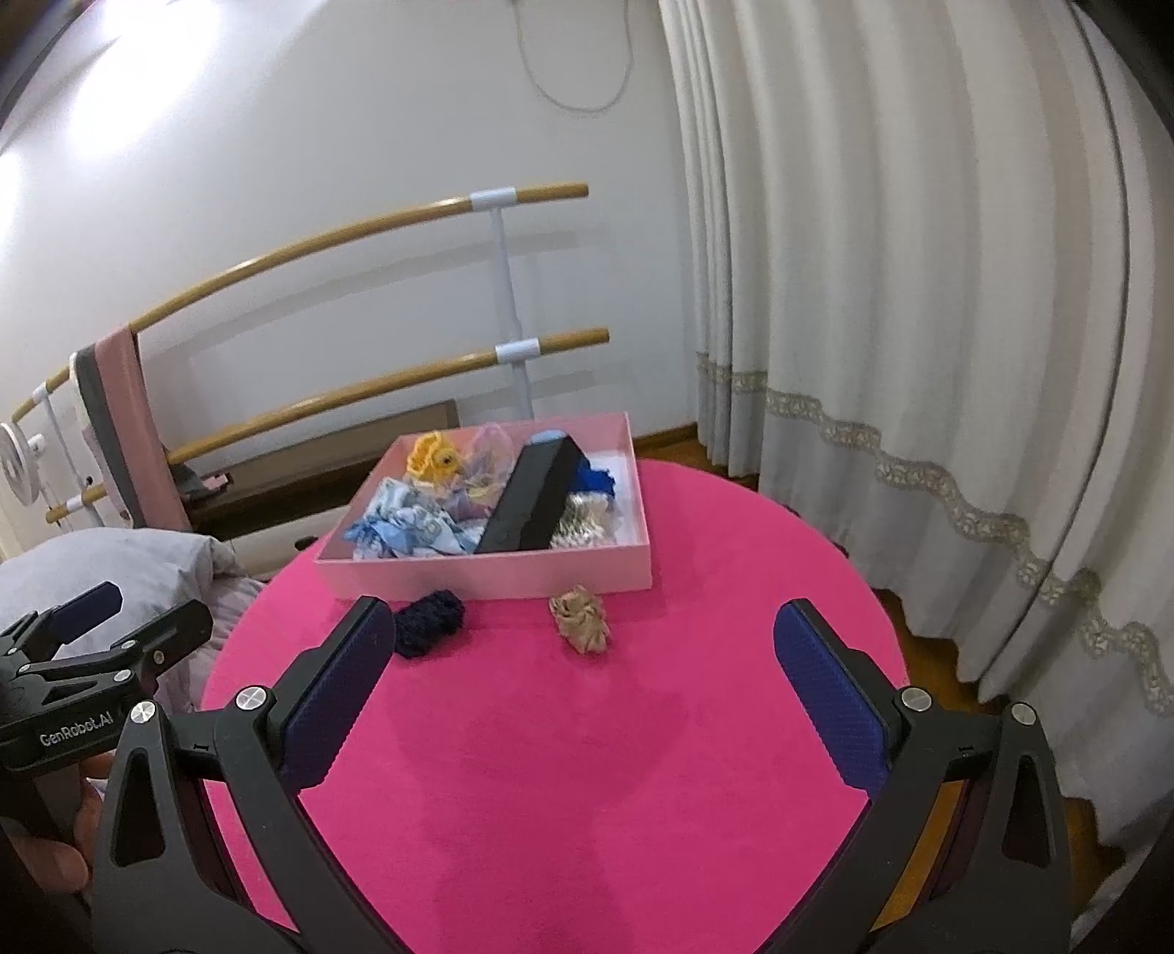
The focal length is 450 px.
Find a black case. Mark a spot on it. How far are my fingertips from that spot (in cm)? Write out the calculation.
Where the fingertips would meet: pixel (586, 598), depth ≈ 12.9 cm
Black case: pixel (530, 503), depth ≈ 37.4 cm
Ahead = object depth - fingertip depth = 37.4 - 12.9 = 24.5 cm
Right of the fingertips ≈ -4.4 cm
Down from the fingertips ≈ -1.1 cm
Distance = √(ahead² + right² + down²) = √(24.5² + (-4.4)² + (-1.1)²) = 24.9 cm
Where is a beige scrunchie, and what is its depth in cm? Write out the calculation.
Location: (582, 621)
Opposite edges: (557, 632), (605, 613)
Size in the image = √((605 - 557)² + (632 - 613)²) = 52 px
Real size ≈ 3.6 cm
Distance from the camera = focal length × real size / size in the image = 450 × 3.6 / 52 = 31.2 cm
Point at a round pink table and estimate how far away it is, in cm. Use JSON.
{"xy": [588, 771], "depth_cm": 22.4}
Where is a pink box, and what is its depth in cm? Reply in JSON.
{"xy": [500, 577], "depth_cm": 34.3}
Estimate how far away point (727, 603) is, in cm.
32.7
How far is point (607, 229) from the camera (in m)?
1.528
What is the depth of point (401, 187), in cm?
121.5
